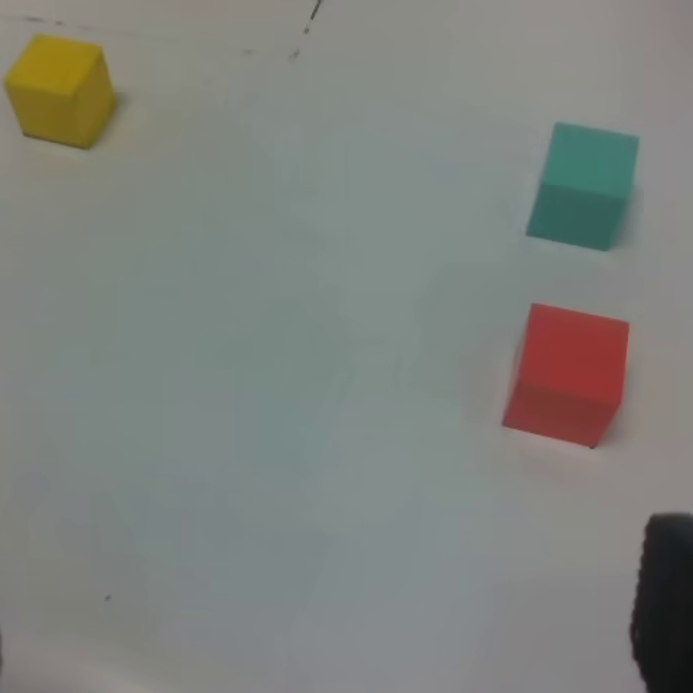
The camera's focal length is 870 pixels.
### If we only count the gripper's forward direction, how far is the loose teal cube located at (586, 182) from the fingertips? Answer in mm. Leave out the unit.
305

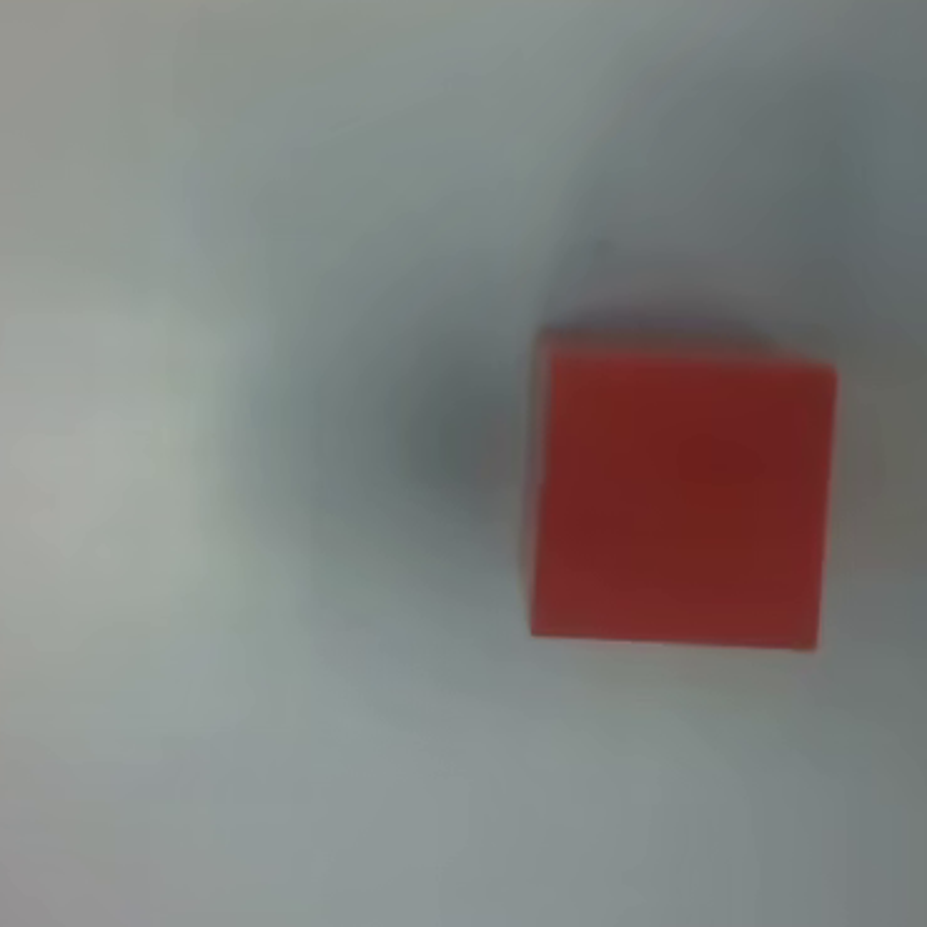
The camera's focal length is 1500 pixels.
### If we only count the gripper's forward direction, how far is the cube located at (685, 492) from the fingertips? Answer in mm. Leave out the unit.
84

